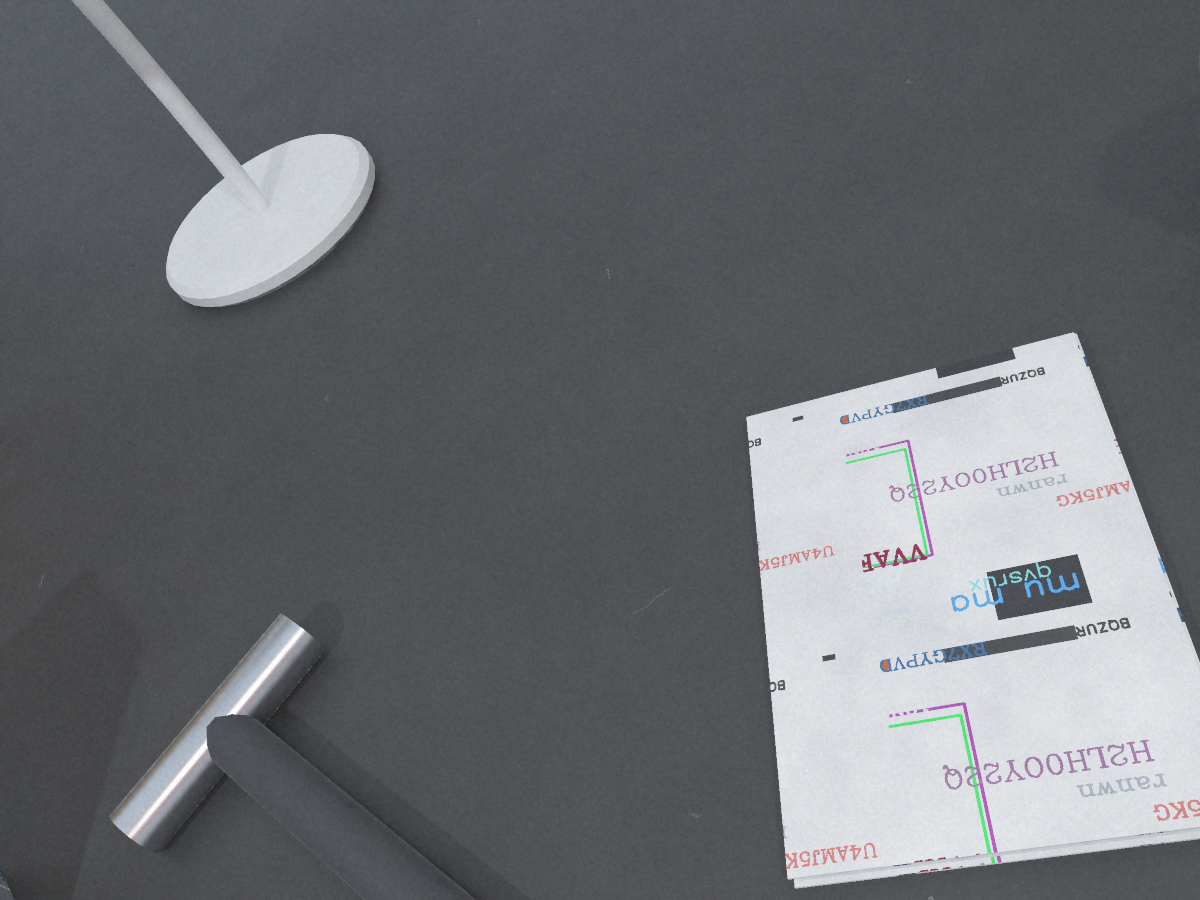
camera-to-hammer seen at [275, 779] distance - 45.6cm
camera-to-pixel [959, 592] distance - 40.4cm
distance camera to pixel [288, 782] - 45.2cm
lens-to-pixel [1051, 366] distance - 45.0cm
distant one of pixel [1184, 586], pixel [278, 671] - Pixel [278, 671]
